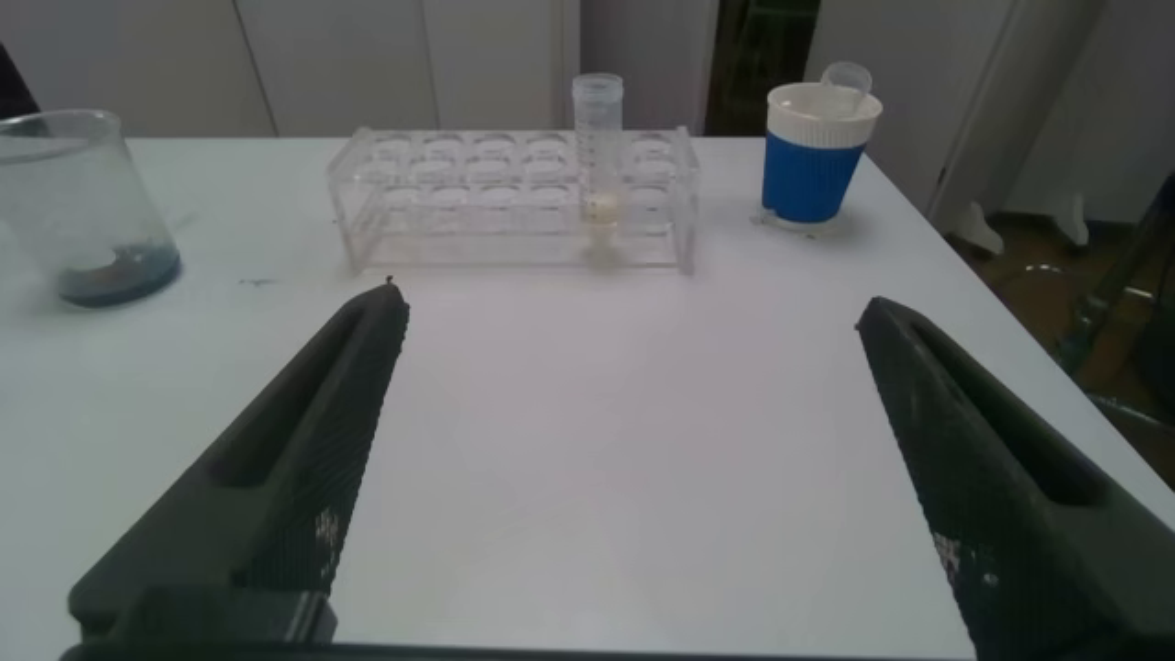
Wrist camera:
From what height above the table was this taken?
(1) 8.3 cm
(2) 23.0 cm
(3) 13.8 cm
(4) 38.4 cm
2
